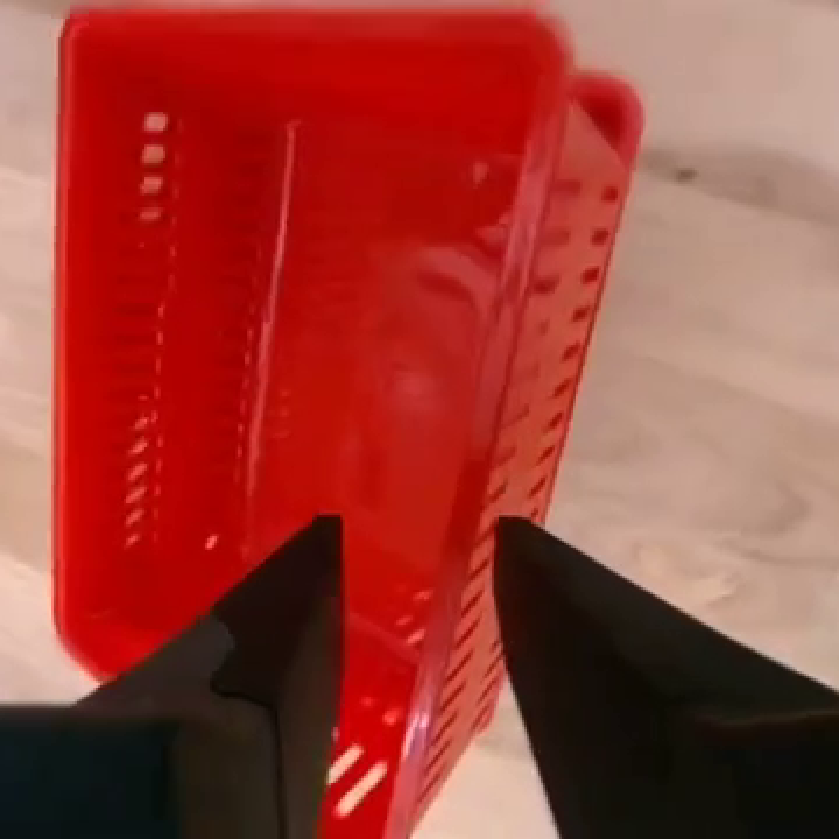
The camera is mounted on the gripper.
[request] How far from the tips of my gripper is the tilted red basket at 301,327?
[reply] 4.8 inches
